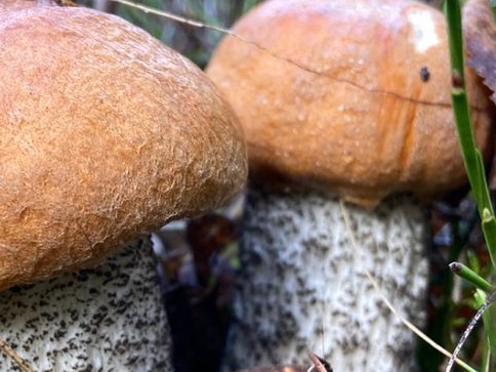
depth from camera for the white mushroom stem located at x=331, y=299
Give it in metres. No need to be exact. Roughly 0.30 m.
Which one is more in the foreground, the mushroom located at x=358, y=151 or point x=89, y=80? Point x=89, y=80, it seems.
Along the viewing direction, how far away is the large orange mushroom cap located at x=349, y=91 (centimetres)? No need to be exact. 27 cm, roughly.
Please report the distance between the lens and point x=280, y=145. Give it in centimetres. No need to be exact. Close to 28 cm.
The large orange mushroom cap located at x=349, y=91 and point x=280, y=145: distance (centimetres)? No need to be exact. 2 cm
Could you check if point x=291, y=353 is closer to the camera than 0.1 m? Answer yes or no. No
